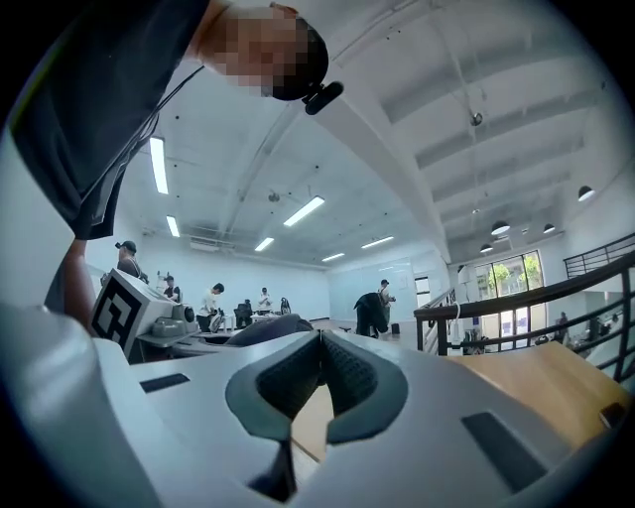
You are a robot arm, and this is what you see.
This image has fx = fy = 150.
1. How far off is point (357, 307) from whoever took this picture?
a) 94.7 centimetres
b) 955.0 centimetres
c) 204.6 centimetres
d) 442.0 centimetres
c
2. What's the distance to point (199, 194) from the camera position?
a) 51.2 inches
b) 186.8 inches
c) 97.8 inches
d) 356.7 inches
c
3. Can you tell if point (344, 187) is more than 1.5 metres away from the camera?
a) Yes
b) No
a
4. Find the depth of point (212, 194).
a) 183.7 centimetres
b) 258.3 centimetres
b
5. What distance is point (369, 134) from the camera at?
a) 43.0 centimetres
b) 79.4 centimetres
b
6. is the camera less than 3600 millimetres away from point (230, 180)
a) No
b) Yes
b
